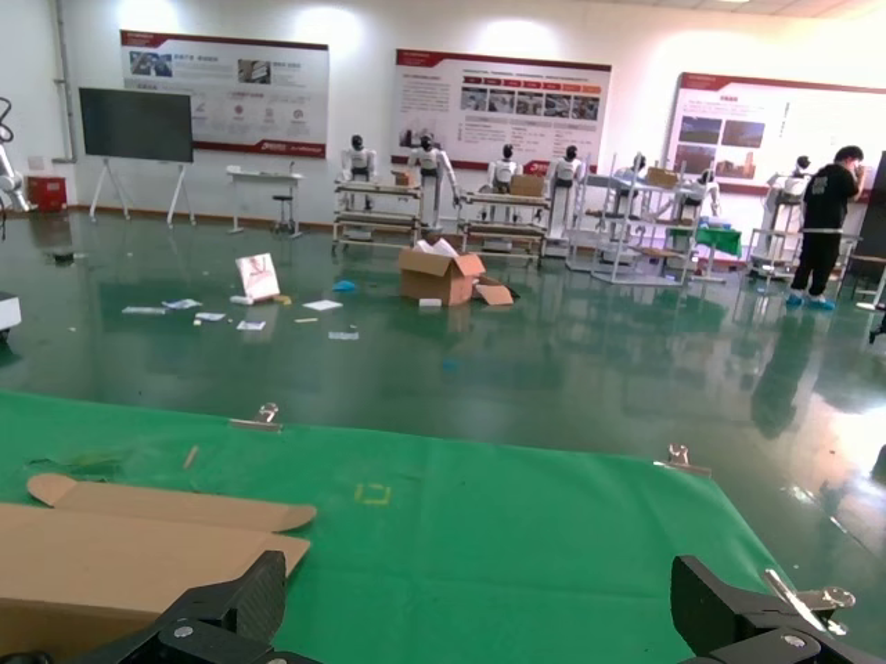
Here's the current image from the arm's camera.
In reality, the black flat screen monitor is 838 millimetres wide.
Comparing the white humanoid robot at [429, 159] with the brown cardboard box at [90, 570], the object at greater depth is the white humanoid robot.
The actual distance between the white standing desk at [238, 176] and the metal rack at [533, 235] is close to 4201 millimetres.
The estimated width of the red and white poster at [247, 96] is 1436 millimetres.
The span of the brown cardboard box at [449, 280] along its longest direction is 613 millimetres.
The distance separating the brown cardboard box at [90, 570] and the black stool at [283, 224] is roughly 7770 millimetres.
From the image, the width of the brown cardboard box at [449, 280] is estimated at 342 millimetres.
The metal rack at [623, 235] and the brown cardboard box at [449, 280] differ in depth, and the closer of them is the brown cardboard box.
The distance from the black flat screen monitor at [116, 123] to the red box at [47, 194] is 1336 millimetres.
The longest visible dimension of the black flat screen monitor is 1374 millimetres.
